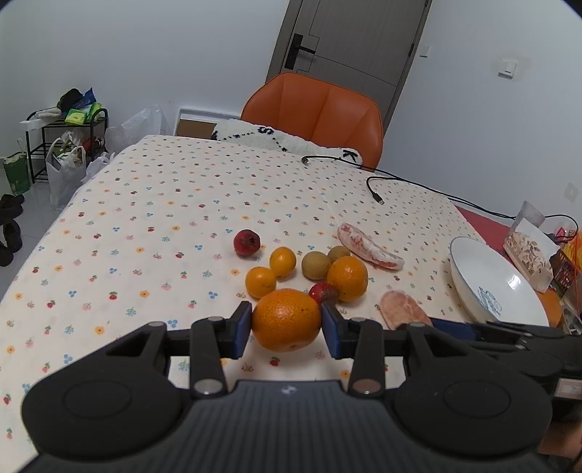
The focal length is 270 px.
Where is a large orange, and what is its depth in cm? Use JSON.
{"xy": [286, 317], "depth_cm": 13.4}
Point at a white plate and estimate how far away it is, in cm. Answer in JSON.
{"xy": [491, 289], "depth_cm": 31.7}
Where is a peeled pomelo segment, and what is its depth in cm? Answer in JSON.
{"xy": [399, 309], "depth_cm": 22.6}
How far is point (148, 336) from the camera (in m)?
0.086
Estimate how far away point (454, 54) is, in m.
1.011
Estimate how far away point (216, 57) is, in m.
1.280
